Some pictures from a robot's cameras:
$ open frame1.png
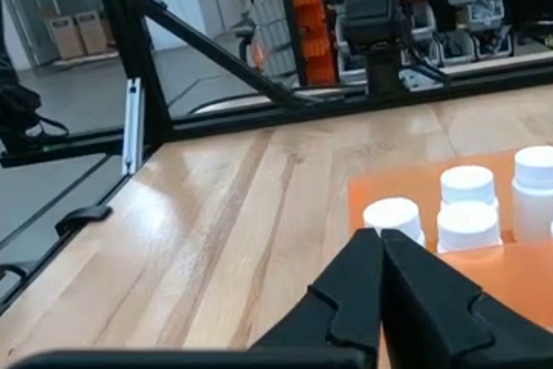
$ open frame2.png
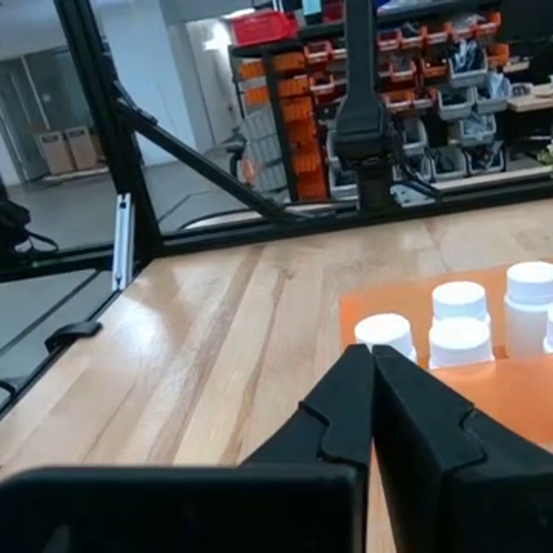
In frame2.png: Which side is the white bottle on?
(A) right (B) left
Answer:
(A)
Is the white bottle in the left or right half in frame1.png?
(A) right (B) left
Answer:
(A)
